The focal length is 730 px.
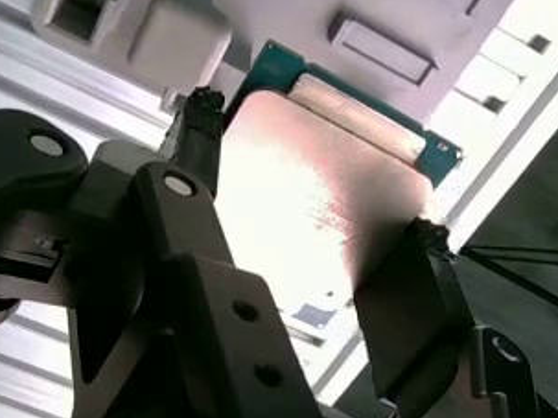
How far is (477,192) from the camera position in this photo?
452mm

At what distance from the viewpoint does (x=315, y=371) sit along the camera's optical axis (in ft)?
1.709

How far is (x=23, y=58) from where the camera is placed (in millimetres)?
402

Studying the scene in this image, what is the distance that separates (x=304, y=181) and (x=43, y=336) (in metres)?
0.409

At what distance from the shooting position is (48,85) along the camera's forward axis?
410 millimetres

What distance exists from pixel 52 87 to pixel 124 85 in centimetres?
4.1

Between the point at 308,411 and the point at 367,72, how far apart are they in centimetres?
34.4

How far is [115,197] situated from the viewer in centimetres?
10.8

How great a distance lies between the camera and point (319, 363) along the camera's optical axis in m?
0.518

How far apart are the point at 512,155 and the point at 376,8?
12.6cm

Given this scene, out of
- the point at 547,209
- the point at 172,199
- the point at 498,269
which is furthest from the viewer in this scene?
the point at 547,209

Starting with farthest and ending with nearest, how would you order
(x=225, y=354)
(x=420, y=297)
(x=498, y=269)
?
(x=498, y=269) → (x=420, y=297) → (x=225, y=354)

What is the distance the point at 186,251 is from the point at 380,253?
66 millimetres

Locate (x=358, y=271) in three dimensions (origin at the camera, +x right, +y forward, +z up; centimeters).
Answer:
(1.6, 15.4, -1.3)

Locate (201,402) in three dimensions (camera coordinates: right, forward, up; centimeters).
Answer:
(-0.8, 7.5, -2.0)

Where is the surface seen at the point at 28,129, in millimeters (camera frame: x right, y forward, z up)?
(-36, 104, 11)

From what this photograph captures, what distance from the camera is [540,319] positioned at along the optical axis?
159.5 cm

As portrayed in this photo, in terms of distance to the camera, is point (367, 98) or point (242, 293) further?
point (367, 98)

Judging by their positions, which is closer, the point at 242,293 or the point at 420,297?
the point at 242,293

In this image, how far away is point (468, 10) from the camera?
0.377m

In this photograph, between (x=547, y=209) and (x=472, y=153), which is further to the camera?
(x=547, y=209)

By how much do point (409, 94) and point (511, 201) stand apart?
1.097m

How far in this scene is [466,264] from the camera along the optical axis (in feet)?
4.952
